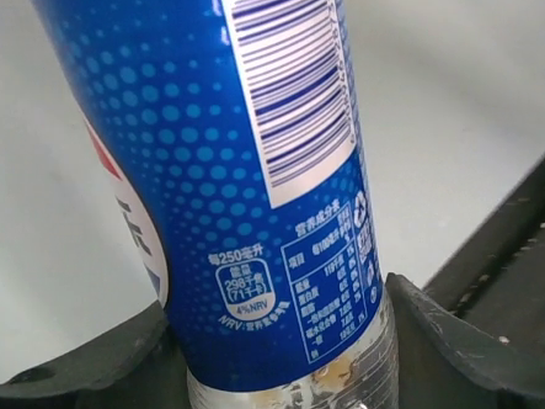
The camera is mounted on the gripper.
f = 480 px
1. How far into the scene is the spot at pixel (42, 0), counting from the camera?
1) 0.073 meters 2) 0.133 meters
1
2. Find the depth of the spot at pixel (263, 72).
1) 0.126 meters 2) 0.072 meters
2
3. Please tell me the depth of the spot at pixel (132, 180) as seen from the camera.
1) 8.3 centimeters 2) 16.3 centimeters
1
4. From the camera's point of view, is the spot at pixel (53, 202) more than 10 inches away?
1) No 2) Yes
2
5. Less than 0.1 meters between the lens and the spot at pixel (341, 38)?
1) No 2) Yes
2
